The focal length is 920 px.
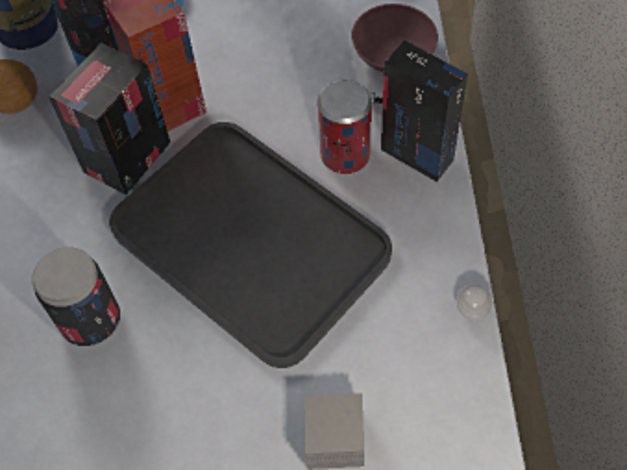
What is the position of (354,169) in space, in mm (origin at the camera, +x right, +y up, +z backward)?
(53, 86, -1188)

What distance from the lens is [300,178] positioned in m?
1.188

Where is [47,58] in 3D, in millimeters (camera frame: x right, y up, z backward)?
(-371, 249, -1312)

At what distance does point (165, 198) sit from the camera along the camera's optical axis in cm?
118.9

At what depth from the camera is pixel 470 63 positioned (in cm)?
225.6

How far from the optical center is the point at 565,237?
5.145 ft

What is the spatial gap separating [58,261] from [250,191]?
271 mm

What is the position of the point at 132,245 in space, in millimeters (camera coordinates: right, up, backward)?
(-218, -11, -1144)

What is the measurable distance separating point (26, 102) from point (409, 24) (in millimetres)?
530

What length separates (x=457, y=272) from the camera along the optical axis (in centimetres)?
112.5

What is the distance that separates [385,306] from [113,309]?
31.4 centimetres

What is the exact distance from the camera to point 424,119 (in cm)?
109.4

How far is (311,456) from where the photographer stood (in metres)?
0.975

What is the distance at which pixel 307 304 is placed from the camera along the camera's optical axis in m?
1.110

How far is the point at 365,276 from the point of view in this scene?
1.125 m
